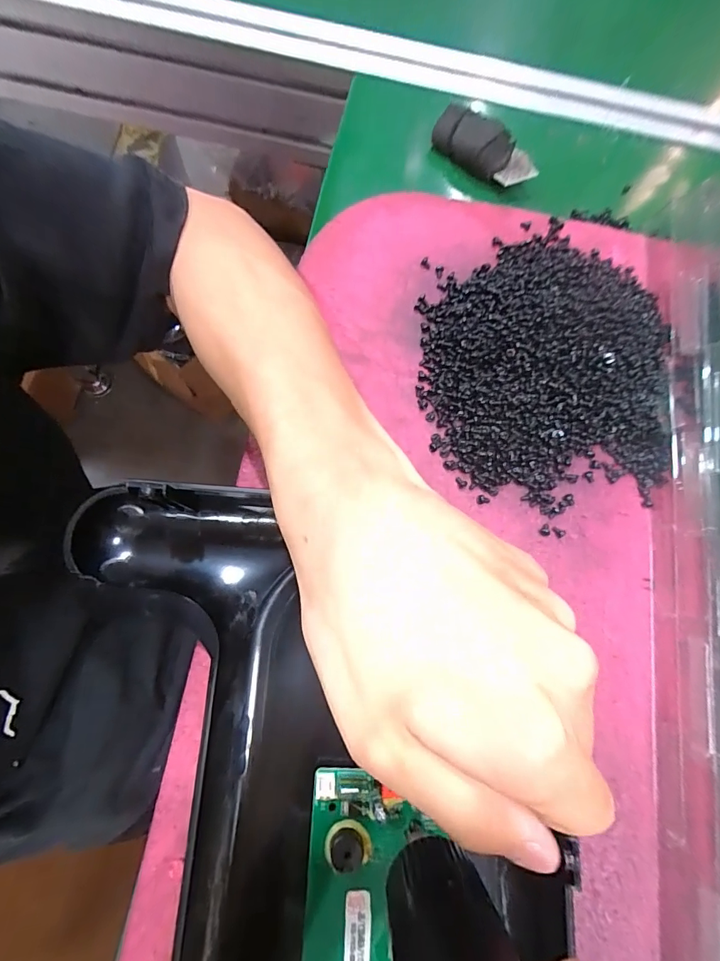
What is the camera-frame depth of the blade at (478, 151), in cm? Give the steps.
Edges: (442, 112), (535, 177)
Physical size across the view ≈ 7.3 cm
Apparent size = √((535 − 442)² + (177 − 112)²) = 113 px
Focal length ≈ 420 px
Distance = focal length × physical size ÷ apparent size = 420 × 7.3 ÷ 113 = 27.1 cm
